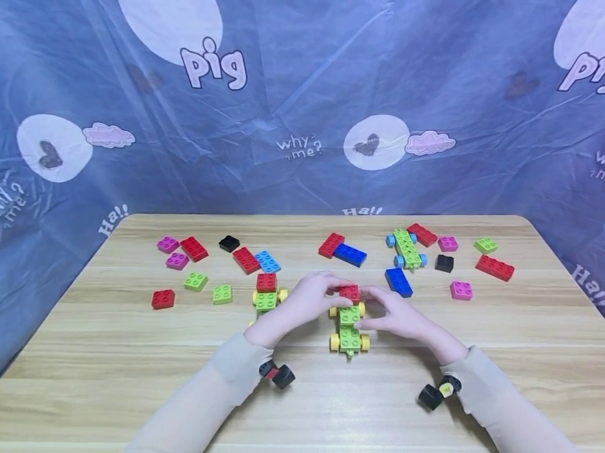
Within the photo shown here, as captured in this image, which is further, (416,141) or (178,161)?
(178,161)

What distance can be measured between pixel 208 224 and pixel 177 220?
86 mm

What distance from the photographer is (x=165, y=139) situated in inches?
22.79

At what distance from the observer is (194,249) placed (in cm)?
63.7

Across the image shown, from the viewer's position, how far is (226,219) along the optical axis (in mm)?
729

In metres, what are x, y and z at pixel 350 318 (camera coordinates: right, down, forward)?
(0.076, 0.162, 0.461)

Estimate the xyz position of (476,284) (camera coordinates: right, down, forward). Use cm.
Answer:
(34.0, 12.5, 55.2)

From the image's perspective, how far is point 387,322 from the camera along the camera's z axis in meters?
0.432

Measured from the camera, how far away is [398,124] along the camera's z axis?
0.527 metres

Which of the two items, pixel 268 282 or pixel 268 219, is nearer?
pixel 268 282

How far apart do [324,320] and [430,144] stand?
16.53 inches

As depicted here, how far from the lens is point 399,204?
0.688 metres

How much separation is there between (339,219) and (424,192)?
207mm

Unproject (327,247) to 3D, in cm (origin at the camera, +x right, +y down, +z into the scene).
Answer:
(5.5, 5.0, 62.7)

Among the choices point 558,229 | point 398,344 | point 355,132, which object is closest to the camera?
point 398,344

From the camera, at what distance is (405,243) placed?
61.1 cm

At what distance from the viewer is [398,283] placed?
546mm

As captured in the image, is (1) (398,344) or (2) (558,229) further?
(2) (558,229)

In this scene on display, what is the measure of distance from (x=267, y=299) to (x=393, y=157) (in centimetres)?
39.0

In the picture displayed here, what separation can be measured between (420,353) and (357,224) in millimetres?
336

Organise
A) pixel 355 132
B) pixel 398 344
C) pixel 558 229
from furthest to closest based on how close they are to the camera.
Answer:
1. pixel 558 229
2. pixel 355 132
3. pixel 398 344

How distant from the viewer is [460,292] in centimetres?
52.7

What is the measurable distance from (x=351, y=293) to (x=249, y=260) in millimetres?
238
